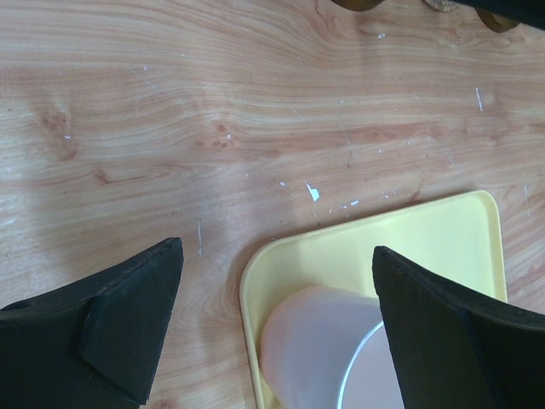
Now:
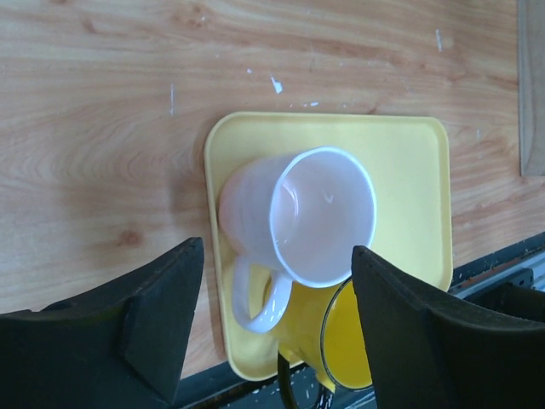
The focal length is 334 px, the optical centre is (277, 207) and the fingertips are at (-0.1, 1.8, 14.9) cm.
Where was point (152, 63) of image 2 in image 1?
[175, 201]
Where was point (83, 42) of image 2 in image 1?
[96, 197]
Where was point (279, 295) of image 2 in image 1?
out of view
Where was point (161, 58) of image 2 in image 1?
[184, 193]
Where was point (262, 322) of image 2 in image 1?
out of view
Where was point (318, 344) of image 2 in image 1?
out of view
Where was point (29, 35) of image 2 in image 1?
[35, 204]
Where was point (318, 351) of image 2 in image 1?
out of view
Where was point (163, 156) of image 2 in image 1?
[194, 304]
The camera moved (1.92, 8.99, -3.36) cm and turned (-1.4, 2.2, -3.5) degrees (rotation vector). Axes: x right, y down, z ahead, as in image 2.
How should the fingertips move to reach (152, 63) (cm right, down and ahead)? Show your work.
Same point in image 1: (175, 201)
Lens distortion: small
With the camera's turn undone = (175, 201) rotated by (1.4, -2.2, 3.5) degrees = (162, 186)
Shift in y = 186 − 63 = 123 px
Pixels from centre = 186 − 207 = -21 px
Depth = (focal length × move down − pixels from centre × move ahead) ÷ shift = (334 × 8.99 − (-21) × (-3.36)) ÷ 123 = (3002.66 − 70.56) ÷ 123 = 2932.1 ÷ 123 = 23.8 cm
Right of the camera ≈ -9.0 cm
Down from the camera ≈ -10.4 cm
From the fingertips = (right, down, depth) − fingertips = (-9.0, -10.4, 23.8) − (-0.1, 1.8, 14.9) = (-8.9, -12.2, 8.9) cm
Between the fingers? no
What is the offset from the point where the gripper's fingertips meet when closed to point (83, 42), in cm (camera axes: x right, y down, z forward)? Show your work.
Same point in image 1: (96, 197)
Lens distortion: small
With the camera's turn undone = (96, 197) rotated by (1.4, -2.2, 3.5) degrees = (80, 177)
Shift in y = 177 − 42 = 135 px
Pixels from centre = 177 − 207 = -30 px
Depth = (focal length × move down − pixels from centre × move ahead) ÷ shift = (334 × 8.99 − (-30) × (-3.36)) ÷ 135 = (3002.66 − 100.8) ÷ 135 = 2901.86 ÷ 135 = 21.5 cm
Right of the camera ≈ -12.8 cm
Down from the camera ≈ -10.8 cm
From the fingertips = (right, down, depth) − fingertips = (-12.8, -10.8, 21.5) − (-0.1, 1.8, 14.9) = (-12.7, -12.6, 6.6) cm
Between the fingers? no
